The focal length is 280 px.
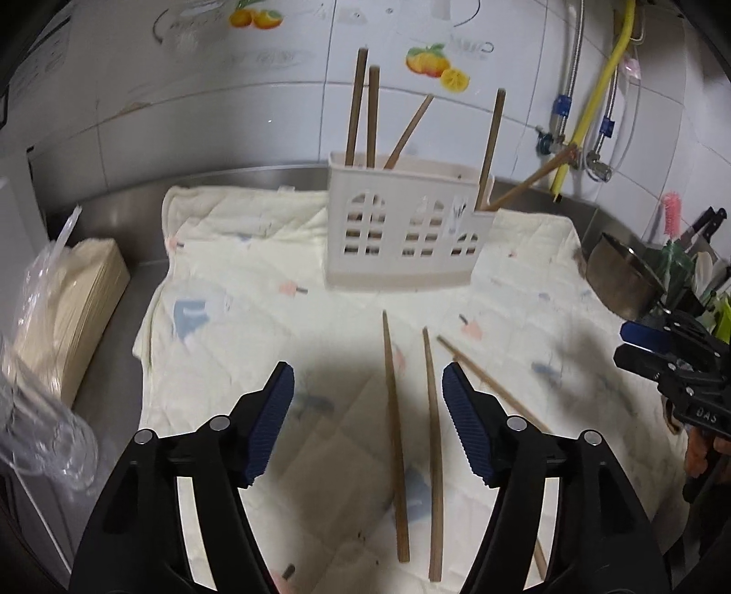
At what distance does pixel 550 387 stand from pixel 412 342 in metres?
0.161

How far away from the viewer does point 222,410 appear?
19.3 centimetres

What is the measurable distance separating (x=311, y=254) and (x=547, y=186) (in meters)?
0.469

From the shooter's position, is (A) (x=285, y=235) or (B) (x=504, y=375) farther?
(A) (x=285, y=235)

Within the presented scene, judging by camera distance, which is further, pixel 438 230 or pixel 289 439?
pixel 438 230

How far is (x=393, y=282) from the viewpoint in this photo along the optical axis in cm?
32.3

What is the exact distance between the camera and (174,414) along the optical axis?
0.178 metres

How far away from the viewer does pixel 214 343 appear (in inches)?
9.35

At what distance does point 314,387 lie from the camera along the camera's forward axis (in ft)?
0.737

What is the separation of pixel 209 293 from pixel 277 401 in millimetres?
236

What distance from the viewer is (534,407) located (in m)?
0.225

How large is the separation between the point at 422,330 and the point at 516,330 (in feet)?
0.400

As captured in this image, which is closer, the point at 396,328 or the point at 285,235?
the point at 396,328

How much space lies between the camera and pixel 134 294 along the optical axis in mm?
279

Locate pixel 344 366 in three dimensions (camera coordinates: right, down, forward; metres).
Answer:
(-0.021, 0.063, 0.245)

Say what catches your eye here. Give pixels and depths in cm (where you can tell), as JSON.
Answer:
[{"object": "clear glass", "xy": [41, 443]}, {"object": "cream cloth", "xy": [228, 292], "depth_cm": 28.5}, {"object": "steel bowl", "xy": [621, 278]}, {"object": "white slotted utensil holder", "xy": [406, 228], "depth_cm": 27.8}]

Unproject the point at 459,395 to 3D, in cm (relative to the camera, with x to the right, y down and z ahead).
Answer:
(3.3, 3.7, 9.5)

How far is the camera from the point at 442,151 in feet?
1.214
